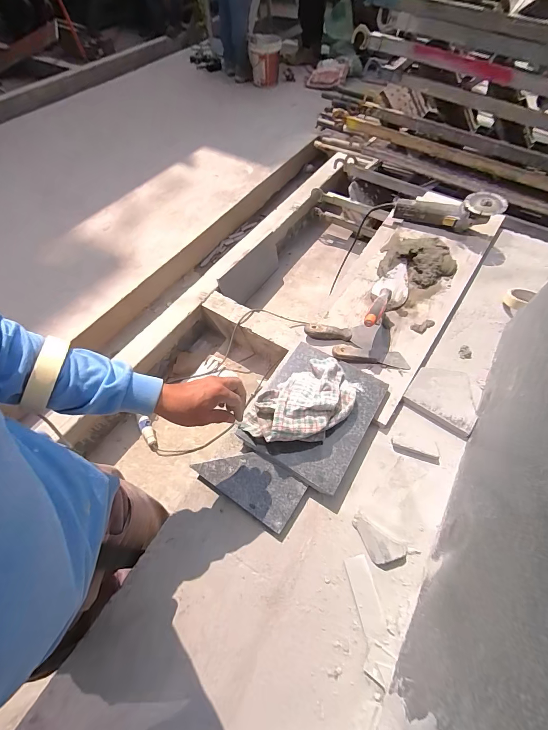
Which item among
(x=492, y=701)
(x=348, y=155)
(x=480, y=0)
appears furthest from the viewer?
(x=348, y=155)

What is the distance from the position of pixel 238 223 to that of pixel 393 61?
1.199 m

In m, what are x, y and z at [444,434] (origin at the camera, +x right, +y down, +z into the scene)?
(0.355, 0.145, 0.643)

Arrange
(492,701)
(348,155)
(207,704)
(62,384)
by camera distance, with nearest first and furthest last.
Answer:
1. (492,701)
2. (62,384)
3. (207,704)
4. (348,155)

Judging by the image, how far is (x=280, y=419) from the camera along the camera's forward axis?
554mm

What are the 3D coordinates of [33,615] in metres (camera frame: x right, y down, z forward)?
(-0.208, 0.217, 0.266)

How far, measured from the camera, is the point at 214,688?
45.1 centimetres

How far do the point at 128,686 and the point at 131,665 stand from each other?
2.3cm

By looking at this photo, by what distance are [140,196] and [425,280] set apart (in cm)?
212.0

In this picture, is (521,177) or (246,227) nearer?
(521,177)

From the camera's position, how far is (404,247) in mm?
887

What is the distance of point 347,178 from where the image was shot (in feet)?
6.519

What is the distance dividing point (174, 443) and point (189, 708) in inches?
39.96

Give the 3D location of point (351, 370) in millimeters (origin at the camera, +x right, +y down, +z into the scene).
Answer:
(173, 12, 689)

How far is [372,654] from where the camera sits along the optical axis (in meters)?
0.463

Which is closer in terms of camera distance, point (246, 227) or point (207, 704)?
point (207, 704)

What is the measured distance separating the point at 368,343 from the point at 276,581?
0.514 metres

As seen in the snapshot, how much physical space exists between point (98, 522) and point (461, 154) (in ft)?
7.313

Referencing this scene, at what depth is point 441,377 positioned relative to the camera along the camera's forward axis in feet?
2.286

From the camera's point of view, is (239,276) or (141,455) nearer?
(141,455)

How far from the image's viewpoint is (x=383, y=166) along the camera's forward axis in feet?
6.404

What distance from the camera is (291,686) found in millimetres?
453

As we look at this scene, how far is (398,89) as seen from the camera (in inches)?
66.16
